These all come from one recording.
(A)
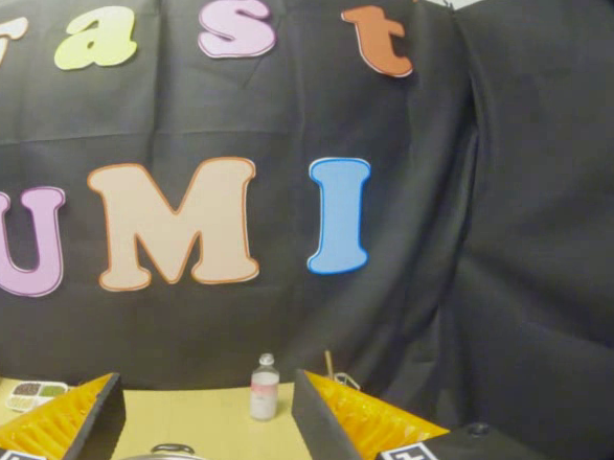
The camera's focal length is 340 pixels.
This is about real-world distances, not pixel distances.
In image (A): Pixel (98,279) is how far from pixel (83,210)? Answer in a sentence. From pixel (83,210) to pixel (98,279) it is 0.194 meters.
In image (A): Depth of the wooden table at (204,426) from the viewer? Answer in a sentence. The wooden table at (204,426) sits 0.624 meters from the camera.
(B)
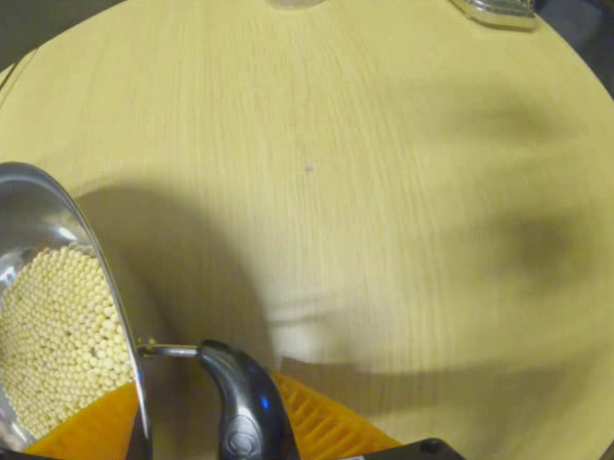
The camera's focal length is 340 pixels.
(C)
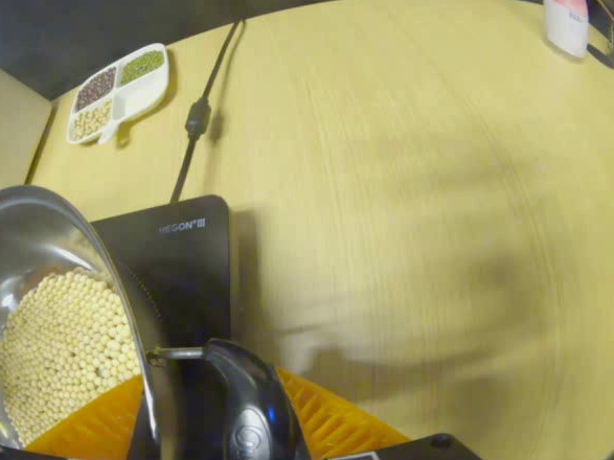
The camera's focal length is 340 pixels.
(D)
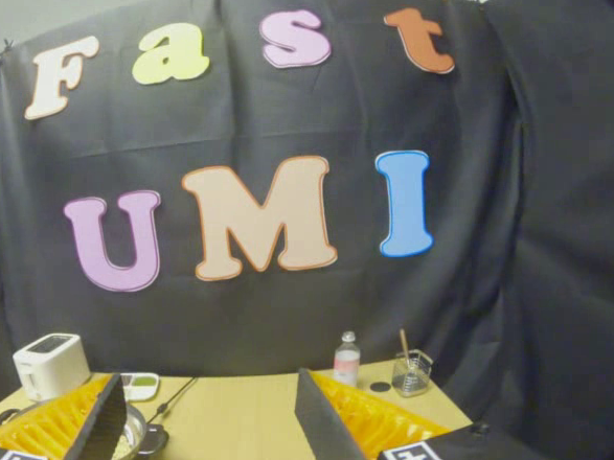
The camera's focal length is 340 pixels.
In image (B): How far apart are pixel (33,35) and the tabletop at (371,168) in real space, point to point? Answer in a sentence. A straight line from pixel (33,35) to the tabletop at (371,168) would be 0.536 meters long.
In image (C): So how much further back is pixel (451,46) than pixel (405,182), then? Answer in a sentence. Subtracting the depth of pixel (405,182) from that of pixel (451,46) gives 0.044 meters.
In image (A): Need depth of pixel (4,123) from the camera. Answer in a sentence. Pixel (4,123) sits 0.548 meters from the camera.
